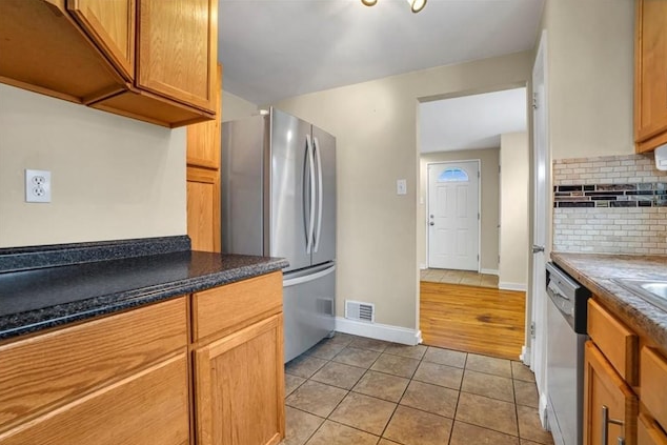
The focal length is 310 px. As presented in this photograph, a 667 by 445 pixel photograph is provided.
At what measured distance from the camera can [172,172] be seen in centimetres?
157

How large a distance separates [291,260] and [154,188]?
104 cm

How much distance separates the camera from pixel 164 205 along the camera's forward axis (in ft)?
5.00

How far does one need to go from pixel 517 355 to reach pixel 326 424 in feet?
5.29

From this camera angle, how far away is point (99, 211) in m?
1.27

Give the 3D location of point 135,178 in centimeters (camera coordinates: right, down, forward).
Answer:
(-90, -20, 141)

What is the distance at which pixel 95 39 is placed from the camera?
883 mm

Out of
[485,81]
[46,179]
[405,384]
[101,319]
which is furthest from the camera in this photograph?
[485,81]

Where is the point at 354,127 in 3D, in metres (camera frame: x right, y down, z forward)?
(0.19, -0.85, 2.81)

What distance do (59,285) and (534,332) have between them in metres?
2.46

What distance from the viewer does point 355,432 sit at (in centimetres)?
154

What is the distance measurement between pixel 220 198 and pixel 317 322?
4.00ft

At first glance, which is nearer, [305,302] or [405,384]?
[405,384]

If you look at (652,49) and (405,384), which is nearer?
(652,49)

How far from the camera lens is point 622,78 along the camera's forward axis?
4.62ft

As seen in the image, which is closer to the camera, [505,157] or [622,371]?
[622,371]

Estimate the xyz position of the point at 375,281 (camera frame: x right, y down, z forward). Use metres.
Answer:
(0.37, 0.52, 2.74)

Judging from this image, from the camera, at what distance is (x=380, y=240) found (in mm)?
2722

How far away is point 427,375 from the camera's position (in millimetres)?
2090

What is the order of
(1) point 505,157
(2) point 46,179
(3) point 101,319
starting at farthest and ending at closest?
(1) point 505,157, (2) point 46,179, (3) point 101,319

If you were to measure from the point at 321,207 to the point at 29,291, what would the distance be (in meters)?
1.92

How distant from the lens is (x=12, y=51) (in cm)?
91

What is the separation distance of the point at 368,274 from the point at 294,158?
1.21 m
